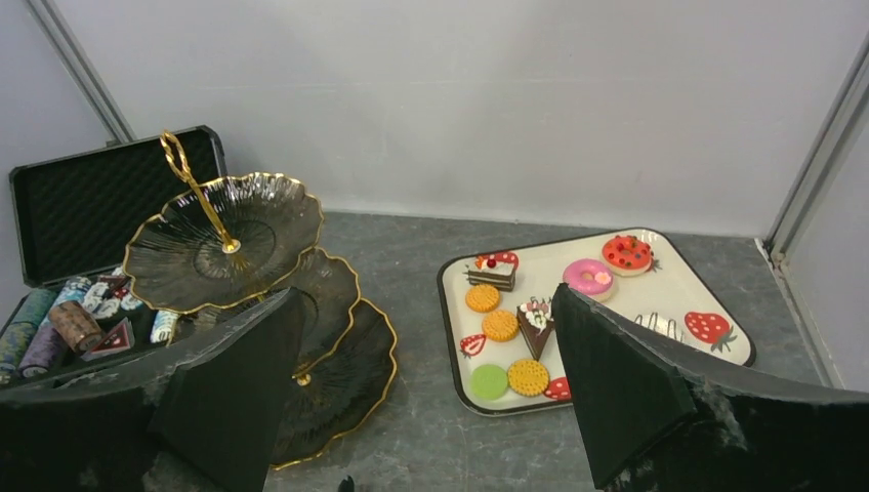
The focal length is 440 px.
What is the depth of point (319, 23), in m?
0.656
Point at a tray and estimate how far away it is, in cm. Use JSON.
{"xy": [668, 291], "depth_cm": 59.8}
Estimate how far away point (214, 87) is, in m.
0.779
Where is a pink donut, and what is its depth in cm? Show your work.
Pixel: (589, 279)
Opposite edges: (567, 265), (611, 287)
Size in pixels = sqrt((611 - 567)**2 + (287 - 265)**2) = 49 px
Physical size ~ 6.5 cm
Depth = focal length * physical size / size in pixels = 440 * 6.5 / 49 = 58.4 cm
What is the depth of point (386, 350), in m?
0.549
